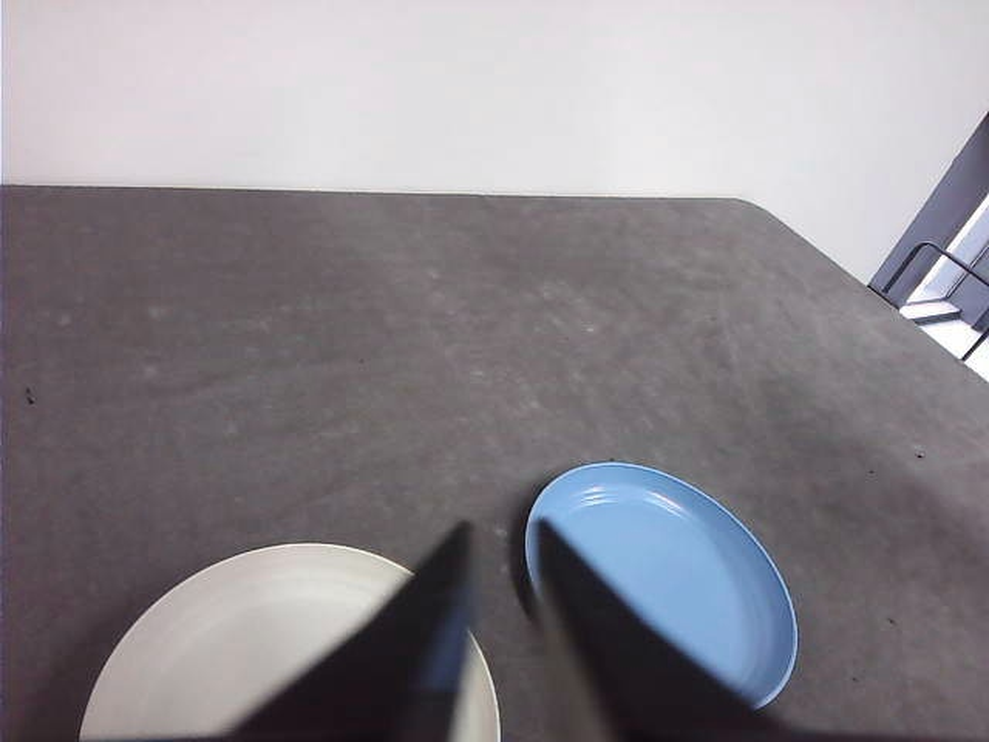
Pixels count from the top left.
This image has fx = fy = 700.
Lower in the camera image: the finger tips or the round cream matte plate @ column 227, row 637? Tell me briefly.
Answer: In the camera image, the round cream matte plate @ column 227, row 637 appears lower than the finger tips.
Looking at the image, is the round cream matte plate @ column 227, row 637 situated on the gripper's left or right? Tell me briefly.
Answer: From what I can see, left.
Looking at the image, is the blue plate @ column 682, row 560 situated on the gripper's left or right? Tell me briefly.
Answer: From what I can see, right.
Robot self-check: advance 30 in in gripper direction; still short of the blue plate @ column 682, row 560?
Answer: no
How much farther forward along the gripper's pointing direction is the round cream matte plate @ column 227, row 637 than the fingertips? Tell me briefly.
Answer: Close to 8.3 in.
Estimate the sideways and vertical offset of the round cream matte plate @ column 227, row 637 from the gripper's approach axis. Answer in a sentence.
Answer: It's 6.1 in left and 8.1 in down in the gripper's frame.
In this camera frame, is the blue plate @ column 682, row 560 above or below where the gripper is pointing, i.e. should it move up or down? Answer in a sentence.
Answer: I'd say down.
